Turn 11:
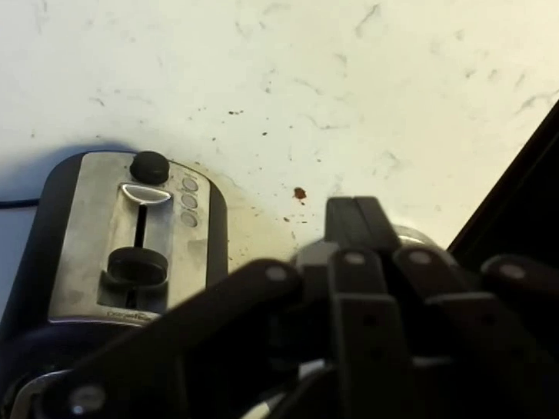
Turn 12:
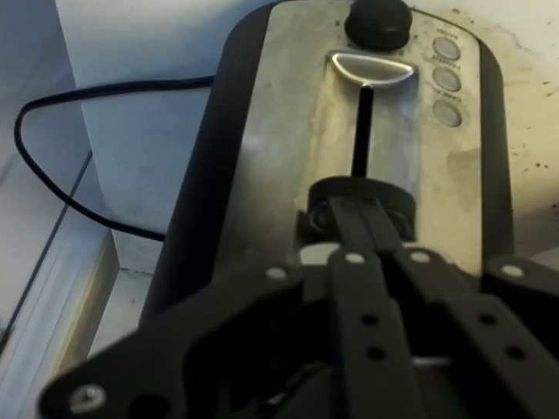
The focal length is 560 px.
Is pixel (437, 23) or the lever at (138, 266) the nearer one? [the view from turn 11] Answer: the lever at (138, 266)
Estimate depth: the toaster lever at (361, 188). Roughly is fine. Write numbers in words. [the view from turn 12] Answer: seven inches
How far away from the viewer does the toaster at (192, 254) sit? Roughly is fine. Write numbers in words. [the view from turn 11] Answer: fifteen inches
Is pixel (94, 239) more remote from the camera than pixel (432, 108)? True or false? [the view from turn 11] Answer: false
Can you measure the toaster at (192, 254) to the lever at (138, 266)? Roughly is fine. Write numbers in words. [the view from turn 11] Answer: two inches
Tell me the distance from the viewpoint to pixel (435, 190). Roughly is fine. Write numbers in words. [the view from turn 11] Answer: twenty inches
